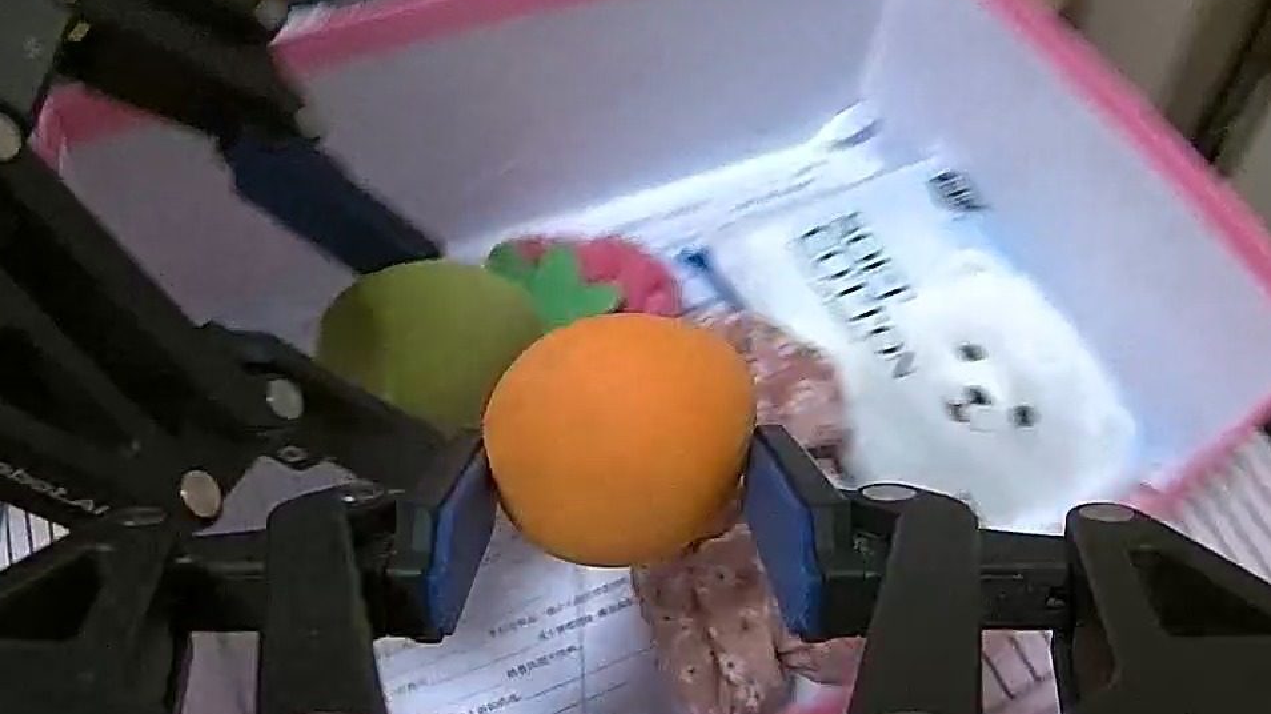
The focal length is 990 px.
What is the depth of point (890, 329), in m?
0.296
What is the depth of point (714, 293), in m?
0.333
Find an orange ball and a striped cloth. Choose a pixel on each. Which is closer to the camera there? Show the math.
Orange ball: pixel (617, 433), depth ≈ 12.9 cm
Striped cloth: pixel (1246, 512), depth ≈ 29.4 cm
Compare the depths: 12.9 < 29.4
Answer: orange ball
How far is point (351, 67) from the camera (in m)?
0.270
